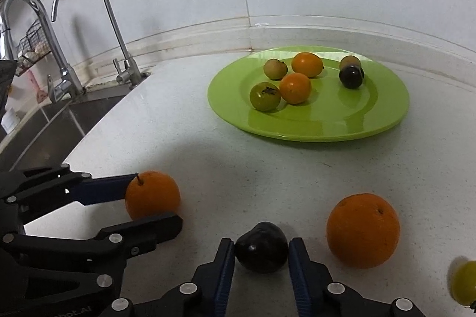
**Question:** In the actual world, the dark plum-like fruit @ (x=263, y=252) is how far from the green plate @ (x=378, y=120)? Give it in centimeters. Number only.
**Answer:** 14.6

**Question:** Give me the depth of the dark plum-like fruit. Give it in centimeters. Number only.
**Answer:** 11.1

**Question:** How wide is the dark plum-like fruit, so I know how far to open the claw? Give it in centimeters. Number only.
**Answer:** 2.8

